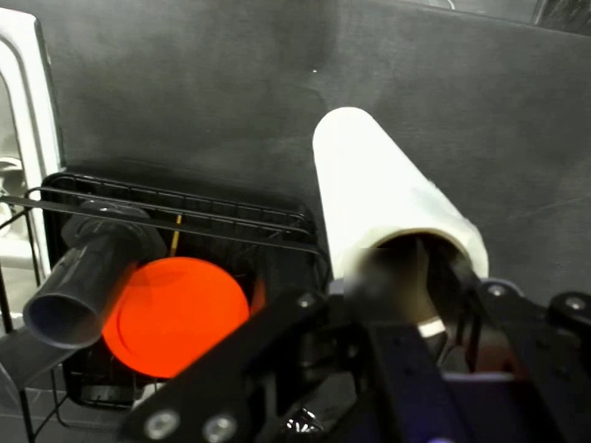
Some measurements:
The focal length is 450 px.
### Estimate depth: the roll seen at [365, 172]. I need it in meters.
It's 0.186 m away.

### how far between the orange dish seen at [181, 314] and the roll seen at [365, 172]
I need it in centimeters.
roughly 39.1 cm

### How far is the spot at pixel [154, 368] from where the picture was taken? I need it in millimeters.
Around 558 mm.

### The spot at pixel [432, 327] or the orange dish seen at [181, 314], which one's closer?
The spot at pixel [432, 327] is in front.

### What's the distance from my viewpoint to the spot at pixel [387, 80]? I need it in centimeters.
Looks like 44.0 cm.

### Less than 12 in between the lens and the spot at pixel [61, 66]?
no

